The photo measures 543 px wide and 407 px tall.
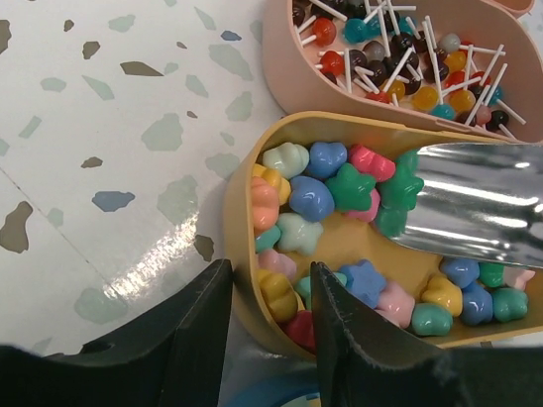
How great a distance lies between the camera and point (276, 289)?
0.14 meters

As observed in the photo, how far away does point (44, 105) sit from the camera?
0.16 meters

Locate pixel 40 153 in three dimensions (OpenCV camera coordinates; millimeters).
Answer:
(-93, -20, 158)

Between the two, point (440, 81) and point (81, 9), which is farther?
point (440, 81)

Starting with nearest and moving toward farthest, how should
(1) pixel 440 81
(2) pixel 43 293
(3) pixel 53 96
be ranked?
(2) pixel 43 293 → (3) pixel 53 96 → (1) pixel 440 81

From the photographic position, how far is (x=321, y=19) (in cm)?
21.6

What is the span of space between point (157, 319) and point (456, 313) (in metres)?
0.17

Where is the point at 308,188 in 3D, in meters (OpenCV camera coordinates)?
(0.017, -0.007, 0.171)

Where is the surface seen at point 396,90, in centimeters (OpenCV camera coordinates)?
(7.4, -6.7, 22.4)

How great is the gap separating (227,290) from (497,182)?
14.0 cm

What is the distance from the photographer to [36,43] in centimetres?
17.0

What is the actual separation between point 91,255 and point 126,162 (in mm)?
42

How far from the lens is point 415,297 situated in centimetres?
20.2

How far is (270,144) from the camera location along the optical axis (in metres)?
0.17

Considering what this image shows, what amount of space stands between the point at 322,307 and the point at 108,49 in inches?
6.13

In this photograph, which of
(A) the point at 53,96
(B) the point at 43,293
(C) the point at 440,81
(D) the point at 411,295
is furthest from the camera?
(C) the point at 440,81

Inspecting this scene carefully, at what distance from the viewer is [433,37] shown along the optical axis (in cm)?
24.2

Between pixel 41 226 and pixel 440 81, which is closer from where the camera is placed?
pixel 41 226

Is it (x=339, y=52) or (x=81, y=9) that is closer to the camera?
(x=81, y=9)

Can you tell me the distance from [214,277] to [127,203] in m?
0.07

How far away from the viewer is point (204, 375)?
0.10 m

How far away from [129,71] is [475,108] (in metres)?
0.20

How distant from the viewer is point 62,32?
175 millimetres
